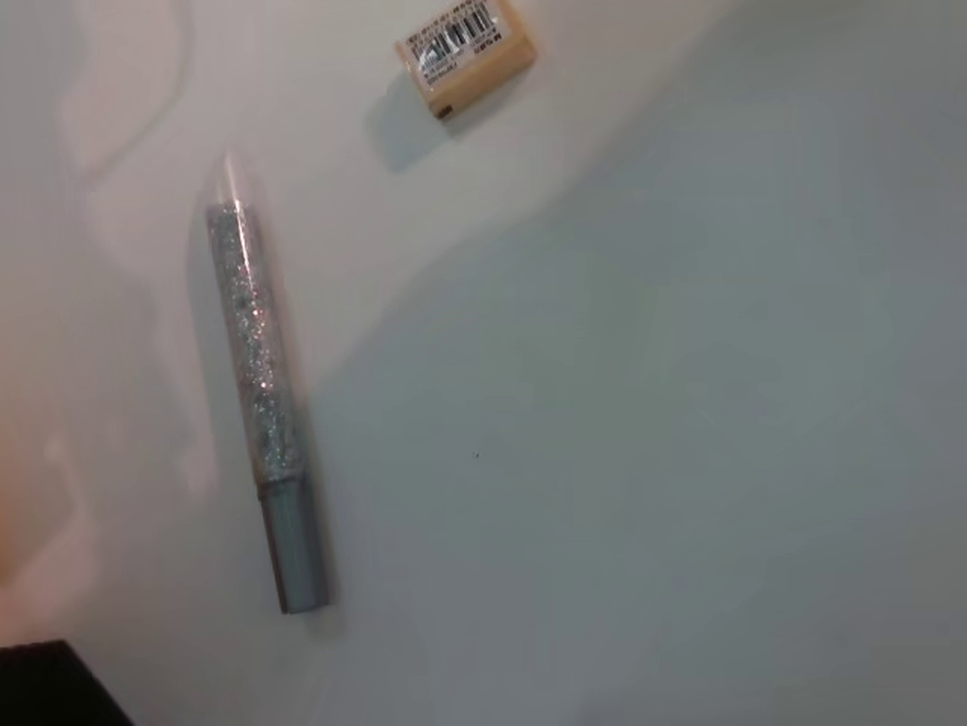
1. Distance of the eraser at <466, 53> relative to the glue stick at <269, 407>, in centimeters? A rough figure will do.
about 11cm
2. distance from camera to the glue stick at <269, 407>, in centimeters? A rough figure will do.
about 24cm
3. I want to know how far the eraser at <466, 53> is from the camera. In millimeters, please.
about 240mm
